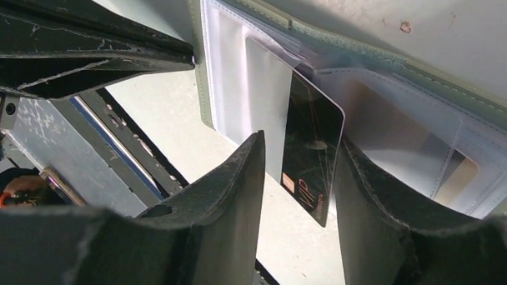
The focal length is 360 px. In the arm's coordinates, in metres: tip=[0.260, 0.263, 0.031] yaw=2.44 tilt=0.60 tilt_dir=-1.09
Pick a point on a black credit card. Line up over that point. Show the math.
Black credit card: pixel (313, 156)
Spot straight below the gripper: (303, 133)
Gap right in the picture ≈ 0.005 m
Gap up in the picture ≈ -0.009 m
Picture right, in the arm's axes = (cos(yaw), sin(yaw)) = (cos(2.44), sin(2.44)) = (-0.764, 0.645)
Picture up, in the arm's axes = (-sin(yaw), cos(yaw)) = (-0.645, -0.764)
Move = gap right × picture right + gap up × picture up = 0.005 × (-0.764, 0.645) + (-0.009) × (-0.645, -0.764) = (0.002, 0.010) m
New position = tip + move = (0.260, 0.263) + (0.002, 0.010) = (0.262, 0.273) m
Distance to move = √(0.002² + 0.010²) = 0.010 m
Already lined up (within 0.02 m)? 0.010 < 0.02, so yes
